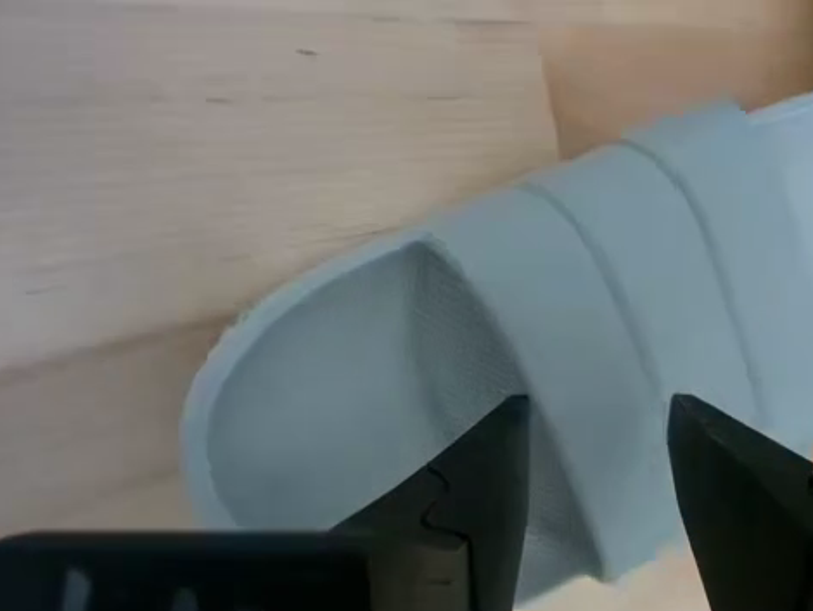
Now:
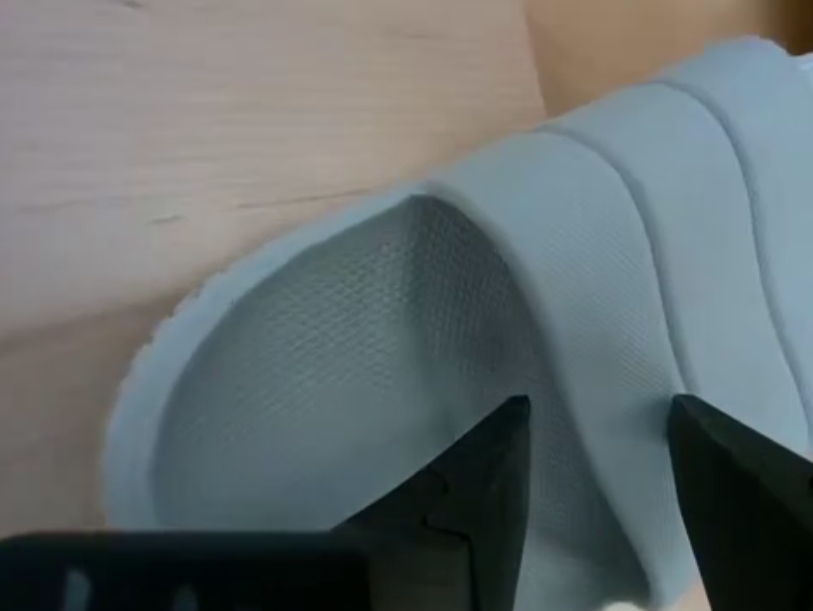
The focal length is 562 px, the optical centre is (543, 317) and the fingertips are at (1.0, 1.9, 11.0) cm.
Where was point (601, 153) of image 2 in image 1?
[570, 213]
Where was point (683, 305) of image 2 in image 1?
[650, 334]
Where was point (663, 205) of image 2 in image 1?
[622, 259]
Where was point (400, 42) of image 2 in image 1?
[425, 106]
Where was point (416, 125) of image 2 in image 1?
[435, 173]
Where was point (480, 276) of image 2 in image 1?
[469, 308]
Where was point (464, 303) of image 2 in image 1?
[457, 330]
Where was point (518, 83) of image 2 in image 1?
[533, 131]
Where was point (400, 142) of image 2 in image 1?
[420, 188]
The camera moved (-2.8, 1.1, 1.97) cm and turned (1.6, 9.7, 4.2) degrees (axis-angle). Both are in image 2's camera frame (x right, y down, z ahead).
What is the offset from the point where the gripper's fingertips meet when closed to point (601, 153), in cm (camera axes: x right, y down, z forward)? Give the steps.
Same point in image 1: (570, 213)
Lens distortion: small
Without the rotation = (570, 213) rotated by (-1.6, -9.7, -4.2) degrees = (468, 230)
Parallax in x = 468 - 601 = -133 px
Pixels from centre = 468 - 543 = -75 px
Depth = (focal length * move right - pixels from centre * move ahead) / parallax = (562 * (-2.8) - (-75) * 1.97) / (-133) = (-1573.6 - (-147.75)) / (-133) = -1425.85 / (-133) = 10.7 cm
Right of the camera = (x - centre x) * depth / focal length = (601 - 543) * 10.7 / 562 = 1.1 cm
Down from the camera = (y - centre y) * depth / focal length = (153 - 317) * 10.7 / 562 = -3.1 cm
From the fingertips = (right, down, depth) - fingertips = (1.1, -3.1, 10.7) - (1.0, 1.9, 11.0) = (0.1, -5.0, -0.3) cm
Between the fingers? no
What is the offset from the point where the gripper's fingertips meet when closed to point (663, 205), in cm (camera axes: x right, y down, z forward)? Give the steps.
Same point in image 1: (622, 259)
Lens distortion: small
Without the rotation = (622, 259) rotated by (-1.6, -9.7, -4.2) degrees = (523, 273)
Parallax in x = 523 - 663 = -140 px
Pixels from centre = 523 - 543 = -20 px
Depth = (focal length * move right - pixels from centre * move ahead) / parallax = (562 * (-2.8) - (-20) * 1.97) / (-140) = (-1573.6 - (-39.4)) / (-140) = -1534.2 / (-140) = 11.0 cm
Right of the camera = (x - centre x) * depth / focal length = (663 - 543) * 11.0 / 562 = 2.3 cm
Down from the camera = (y - centre y) * depth / focal length = (205 - 317) * 11.0 / 562 = -2.2 cm
From the fingertips = (right, down, depth) - fingertips = (2.3, -2.2, 11.0) - (1.0, 1.9, 11.0) = (1.3, -4.1, 0.0) cm
Between the fingers? no
